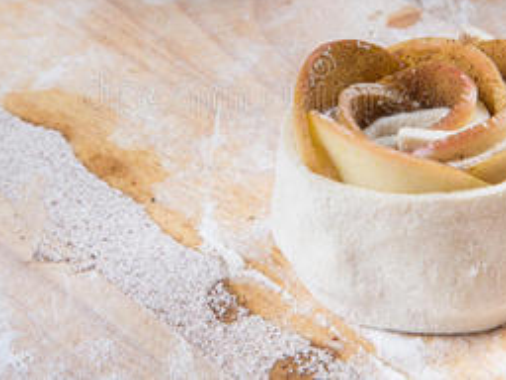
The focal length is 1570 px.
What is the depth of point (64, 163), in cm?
45.8
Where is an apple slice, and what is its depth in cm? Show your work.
Location: (384, 163)
Opposite edges: (313, 137), (483, 187)
Size in pixels = sqrt((483 - 313)^2 + (187 - 137)^2) = 177 px
True size ≈ 4.3 cm
Distance = focal length * true size / size in pixels = 1570 * 4.3 / 177 = 38.1 cm
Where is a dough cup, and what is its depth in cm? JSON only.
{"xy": [429, 242], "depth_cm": 38.5}
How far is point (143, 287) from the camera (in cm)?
41.3
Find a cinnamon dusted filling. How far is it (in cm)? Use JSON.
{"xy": [425, 113], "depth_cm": 40.6}
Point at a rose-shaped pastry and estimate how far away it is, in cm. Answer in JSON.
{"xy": [425, 181], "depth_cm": 38.2}
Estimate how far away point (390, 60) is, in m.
0.423
